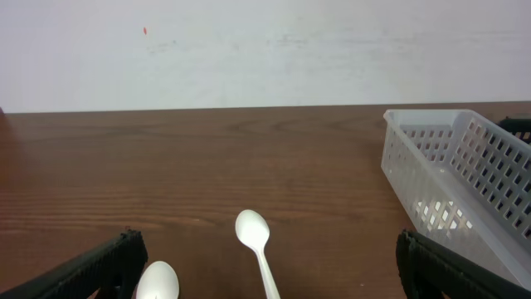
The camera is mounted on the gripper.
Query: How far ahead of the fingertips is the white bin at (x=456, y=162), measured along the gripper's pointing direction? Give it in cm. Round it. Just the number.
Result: 27
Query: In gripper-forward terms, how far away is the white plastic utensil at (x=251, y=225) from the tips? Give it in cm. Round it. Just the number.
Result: 17
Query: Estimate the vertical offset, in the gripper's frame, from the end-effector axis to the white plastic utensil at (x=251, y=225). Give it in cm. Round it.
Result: down: 14
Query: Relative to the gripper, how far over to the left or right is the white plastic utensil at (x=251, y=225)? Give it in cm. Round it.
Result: left: 2
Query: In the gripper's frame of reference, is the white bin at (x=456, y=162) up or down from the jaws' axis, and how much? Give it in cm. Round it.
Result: down: 11
